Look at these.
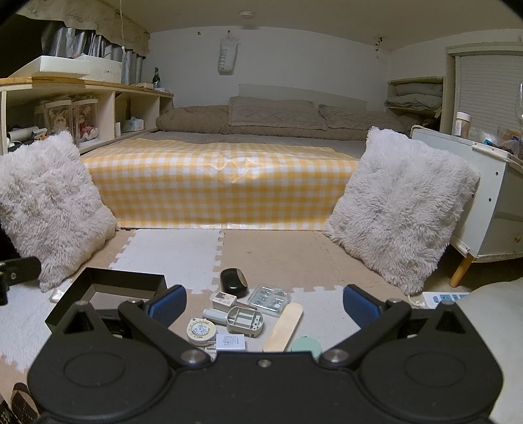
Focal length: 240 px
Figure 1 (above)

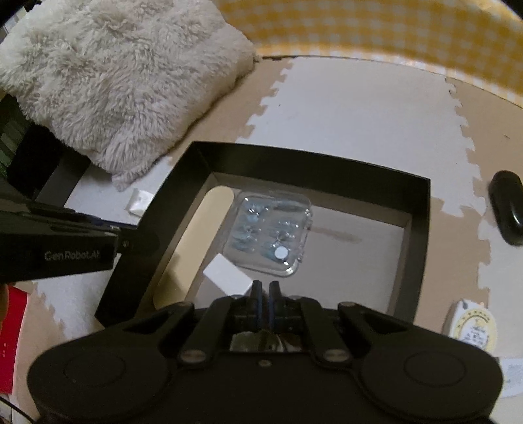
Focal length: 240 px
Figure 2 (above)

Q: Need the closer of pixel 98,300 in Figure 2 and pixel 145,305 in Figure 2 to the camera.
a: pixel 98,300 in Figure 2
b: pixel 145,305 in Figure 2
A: b: pixel 145,305 in Figure 2
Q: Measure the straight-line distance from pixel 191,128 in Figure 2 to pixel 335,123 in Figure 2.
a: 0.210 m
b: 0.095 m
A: a: 0.210 m
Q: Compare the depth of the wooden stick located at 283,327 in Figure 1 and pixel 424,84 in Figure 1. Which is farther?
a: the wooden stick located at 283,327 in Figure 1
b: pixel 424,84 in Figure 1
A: b: pixel 424,84 in Figure 1
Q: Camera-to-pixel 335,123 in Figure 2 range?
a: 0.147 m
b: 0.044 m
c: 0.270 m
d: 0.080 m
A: c: 0.270 m
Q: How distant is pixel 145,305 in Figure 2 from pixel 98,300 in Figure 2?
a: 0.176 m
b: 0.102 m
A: b: 0.102 m
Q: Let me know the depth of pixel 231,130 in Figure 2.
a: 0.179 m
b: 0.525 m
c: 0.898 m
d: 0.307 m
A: d: 0.307 m
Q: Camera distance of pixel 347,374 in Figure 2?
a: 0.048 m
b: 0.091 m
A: a: 0.048 m
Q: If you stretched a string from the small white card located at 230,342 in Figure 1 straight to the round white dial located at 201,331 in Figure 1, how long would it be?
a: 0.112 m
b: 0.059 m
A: b: 0.059 m
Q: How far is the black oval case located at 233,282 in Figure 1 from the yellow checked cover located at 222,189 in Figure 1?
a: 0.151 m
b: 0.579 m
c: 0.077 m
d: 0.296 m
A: d: 0.296 m
